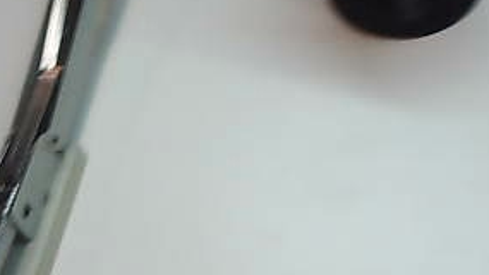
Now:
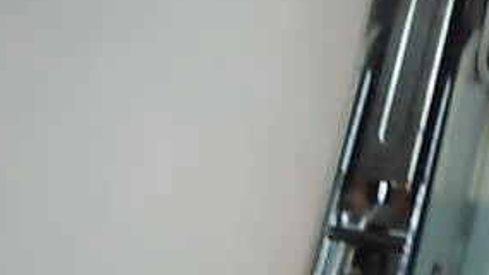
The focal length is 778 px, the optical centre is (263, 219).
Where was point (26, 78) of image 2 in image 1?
out of view
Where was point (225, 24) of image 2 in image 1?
out of view
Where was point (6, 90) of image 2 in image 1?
out of view
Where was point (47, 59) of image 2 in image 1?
out of view
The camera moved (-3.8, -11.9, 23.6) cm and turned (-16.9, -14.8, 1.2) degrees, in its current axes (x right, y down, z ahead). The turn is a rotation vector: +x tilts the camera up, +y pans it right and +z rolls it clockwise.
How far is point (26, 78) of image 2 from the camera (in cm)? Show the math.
Match in image 1: out of view, so can't triangulate
Estimated depth ~ 20.0 cm
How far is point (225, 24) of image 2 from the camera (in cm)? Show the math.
Match in image 1: out of view, so can't triangulate
Estimated depth ~ 17.8 cm
